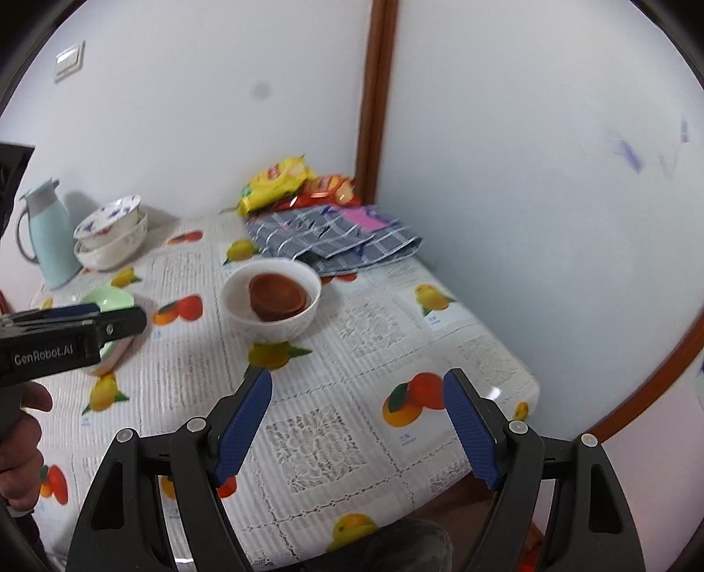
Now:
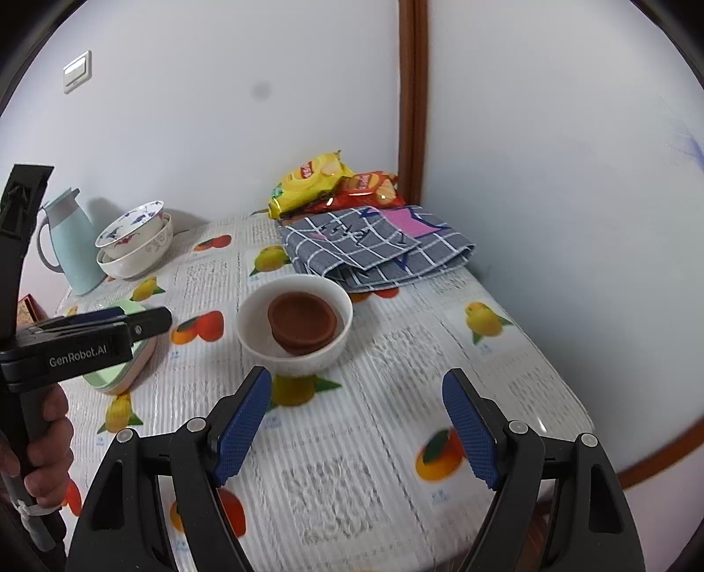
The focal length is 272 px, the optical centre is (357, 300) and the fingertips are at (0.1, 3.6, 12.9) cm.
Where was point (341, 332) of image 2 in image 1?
[310, 305]
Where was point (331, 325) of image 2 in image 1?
[302, 300]
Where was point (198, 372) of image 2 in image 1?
[181, 348]
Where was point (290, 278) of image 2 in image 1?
[265, 262]
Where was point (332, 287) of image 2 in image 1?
[302, 269]
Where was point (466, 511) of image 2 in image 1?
[431, 451]
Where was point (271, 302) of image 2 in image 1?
[250, 280]
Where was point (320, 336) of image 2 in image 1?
[293, 308]
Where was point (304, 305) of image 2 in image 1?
[278, 283]
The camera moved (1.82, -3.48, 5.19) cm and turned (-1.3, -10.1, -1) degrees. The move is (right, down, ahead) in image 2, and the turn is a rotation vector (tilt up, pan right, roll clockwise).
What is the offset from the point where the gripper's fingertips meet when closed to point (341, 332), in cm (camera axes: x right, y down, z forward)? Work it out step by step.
Match in image 1: (310, 305)
Lens distortion: small
Corrected for the turn = (310, 305) rotated by (1.3, 10.1, 1) degrees = (358, 298)
Shift in y = 298 − 332 = -34 px
Pixels from centre = 298 − 300 = -2 px
Depth = (focal length × move down − pixels from centre × move ahead) / shift = (272 × (-3.48) − (-2) × 5.19) / (-34) = (-946.56 − (-10.38)) / (-34) = -936.18 / (-34) = 27.5 cm
Right of the camera = (x − centre x) × depth / focal length = (341 − 357) × 27.5 / 272 = -1.6 cm
Down from the camera = (y − centre y) × depth / focal length = (332 − 300) × 27.5 / 272 = 3.2 cm
From the fingertips = (right, down, depth) − fingertips = (-1.6, 3.2, 27.5) − (0.1, 3.6, 12.9) = (-1.7, -0.4, 14.6) cm
Would the fingertips close on that exact spot? no
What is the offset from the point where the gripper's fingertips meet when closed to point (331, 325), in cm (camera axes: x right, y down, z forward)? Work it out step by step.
Match in image 1: (302, 300)
Lens distortion: small
Corrected for the turn = (302, 300) rotated by (1.3, 10.1, 1) degrees = (351, 293)
Shift in y = 293 − 325 = -32 px
Pixels from centre = 293 − 300 = -7 px
Depth = (focal length × move down − pixels from centre × move ahead) / shift = (272 × (-3.48) − (-7) × 5.19) / (-32) = (-946.56 − (-36.33)) / (-32) = -910.23 / (-32) = 28.4 cm
Right of the camera = (x − centre x) × depth / focal length = (331 − 357) × 28.4 / 272 = -2.7 cm
Down from the camera = (y − centre y) × depth / focal length = (325 − 300) × 28.4 / 272 = 2.6 cm
From the fingertips = (right, down, depth) − fingertips = (-2.7, 2.6, 28.4) − (0.1, 3.6, 12.9) = (-2.8, -1.0, 15.5) cm
Would the fingertips close on that exact spot? no
